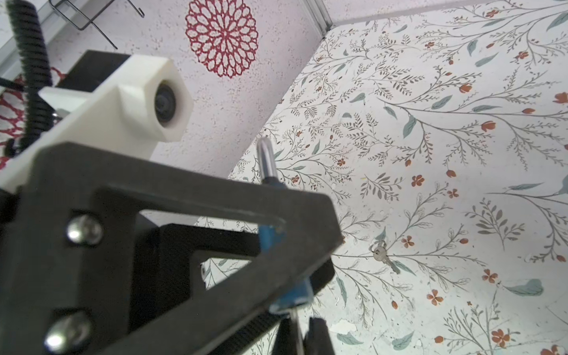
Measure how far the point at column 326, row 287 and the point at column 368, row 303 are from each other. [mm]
58
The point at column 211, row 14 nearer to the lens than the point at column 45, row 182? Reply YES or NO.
NO
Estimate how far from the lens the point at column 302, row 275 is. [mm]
71
